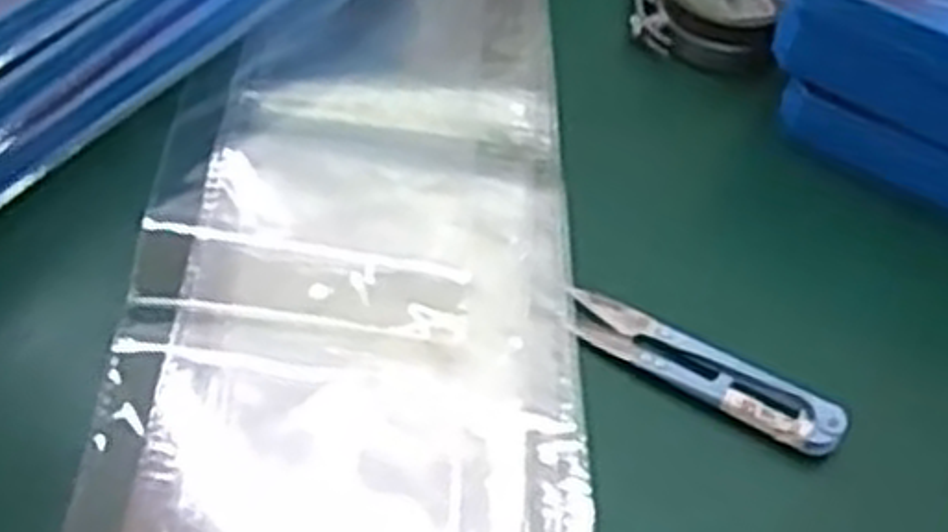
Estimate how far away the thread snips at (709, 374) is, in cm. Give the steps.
Endpoints: (571, 313), (841, 442)
Physical size ≈ 10.0 cm
Size in pixels = √((841 − 571)² + (442 − 313)²) = 299 px
Focal length ≈ 1320 px
Distance = focal length × physical size / size in pixels = 1320 × 10.0 / 299 = 44.1 cm
